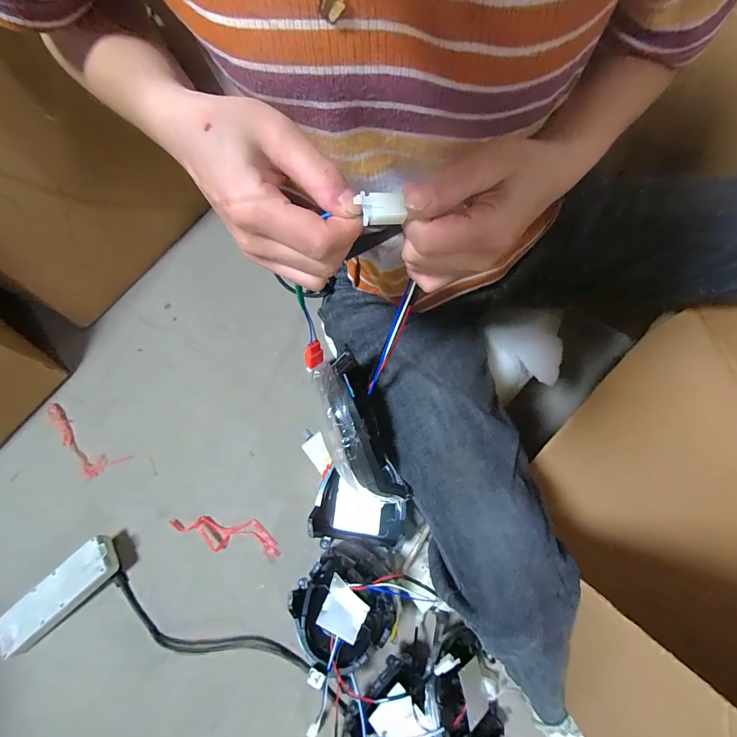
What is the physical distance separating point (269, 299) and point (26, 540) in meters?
0.76

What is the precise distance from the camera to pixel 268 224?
0.497 ft

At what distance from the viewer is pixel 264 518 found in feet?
2.32

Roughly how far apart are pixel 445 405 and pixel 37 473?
1.01 metres

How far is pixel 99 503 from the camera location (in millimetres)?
736

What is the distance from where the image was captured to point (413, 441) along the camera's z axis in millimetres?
318

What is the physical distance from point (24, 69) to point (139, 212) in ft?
1.18

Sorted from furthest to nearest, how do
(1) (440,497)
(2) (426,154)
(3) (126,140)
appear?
(3) (126,140) → (1) (440,497) → (2) (426,154)

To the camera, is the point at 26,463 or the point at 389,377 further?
the point at 26,463

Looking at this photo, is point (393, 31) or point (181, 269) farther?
point (181, 269)

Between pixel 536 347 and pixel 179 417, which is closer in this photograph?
pixel 536 347

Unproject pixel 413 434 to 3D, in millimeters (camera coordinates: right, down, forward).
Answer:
(41, 61, 319)

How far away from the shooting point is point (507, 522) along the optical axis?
268 mm

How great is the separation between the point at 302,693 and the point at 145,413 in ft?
2.21

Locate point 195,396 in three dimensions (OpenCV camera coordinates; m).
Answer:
(-0.432, 0.070, 0.860)

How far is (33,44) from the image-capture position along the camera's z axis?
670mm

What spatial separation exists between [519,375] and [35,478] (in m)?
1.07

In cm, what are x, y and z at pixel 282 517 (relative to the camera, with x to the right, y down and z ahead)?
(-17.9, 31.2, 71.9)

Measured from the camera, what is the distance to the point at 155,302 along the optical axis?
0.95 m

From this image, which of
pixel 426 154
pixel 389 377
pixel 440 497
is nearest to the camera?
pixel 426 154

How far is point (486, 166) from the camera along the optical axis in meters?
0.17

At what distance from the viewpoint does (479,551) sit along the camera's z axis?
0.27 meters

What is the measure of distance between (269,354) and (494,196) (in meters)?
0.77
